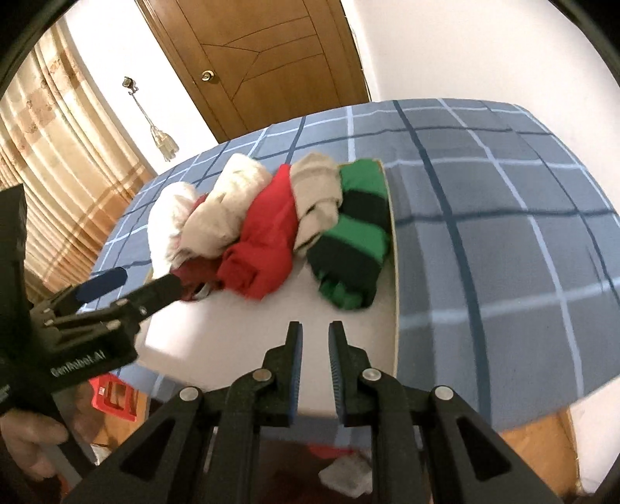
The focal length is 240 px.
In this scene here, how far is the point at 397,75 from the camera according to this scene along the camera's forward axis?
0.84 meters

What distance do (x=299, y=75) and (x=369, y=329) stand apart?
1.27m

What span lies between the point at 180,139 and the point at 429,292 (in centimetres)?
138.1

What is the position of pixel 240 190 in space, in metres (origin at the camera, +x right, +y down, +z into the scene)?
(-0.074, -0.078, 0.228)

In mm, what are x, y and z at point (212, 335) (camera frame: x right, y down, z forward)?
(-103, 70, 221)

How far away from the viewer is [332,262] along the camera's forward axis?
0.17m

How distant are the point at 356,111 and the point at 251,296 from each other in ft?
1.41

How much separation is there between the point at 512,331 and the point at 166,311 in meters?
0.37

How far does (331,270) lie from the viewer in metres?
0.17

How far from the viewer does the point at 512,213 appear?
185mm

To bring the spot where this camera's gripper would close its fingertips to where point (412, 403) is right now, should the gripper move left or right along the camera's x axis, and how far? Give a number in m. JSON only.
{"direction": "right", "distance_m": 0.032}

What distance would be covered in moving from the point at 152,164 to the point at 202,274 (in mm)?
1322

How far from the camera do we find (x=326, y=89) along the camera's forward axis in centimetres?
101.5

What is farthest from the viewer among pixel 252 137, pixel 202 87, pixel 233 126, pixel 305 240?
pixel 233 126

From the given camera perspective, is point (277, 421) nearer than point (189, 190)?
Yes

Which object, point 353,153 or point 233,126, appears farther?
point 233,126

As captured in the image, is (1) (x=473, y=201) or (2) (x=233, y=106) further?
(2) (x=233, y=106)

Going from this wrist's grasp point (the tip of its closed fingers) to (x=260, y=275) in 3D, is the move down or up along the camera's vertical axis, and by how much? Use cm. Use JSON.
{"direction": "up", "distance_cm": 2.9}

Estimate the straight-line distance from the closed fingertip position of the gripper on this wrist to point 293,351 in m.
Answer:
0.04

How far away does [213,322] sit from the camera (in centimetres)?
23.0

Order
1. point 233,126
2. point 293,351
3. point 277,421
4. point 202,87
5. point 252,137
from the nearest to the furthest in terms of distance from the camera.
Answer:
point 277,421 → point 293,351 → point 252,137 → point 202,87 → point 233,126

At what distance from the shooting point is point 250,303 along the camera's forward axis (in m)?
0.23

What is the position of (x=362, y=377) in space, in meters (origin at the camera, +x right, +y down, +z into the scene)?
(0.017, 0.037, 0.074)

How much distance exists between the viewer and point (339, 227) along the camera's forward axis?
7.17 inches

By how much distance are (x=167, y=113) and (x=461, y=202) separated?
1.35m

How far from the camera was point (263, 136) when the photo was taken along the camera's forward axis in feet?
1.53

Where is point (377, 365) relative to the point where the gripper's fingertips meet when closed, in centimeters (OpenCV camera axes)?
(4.6, 3.6, 3.0)
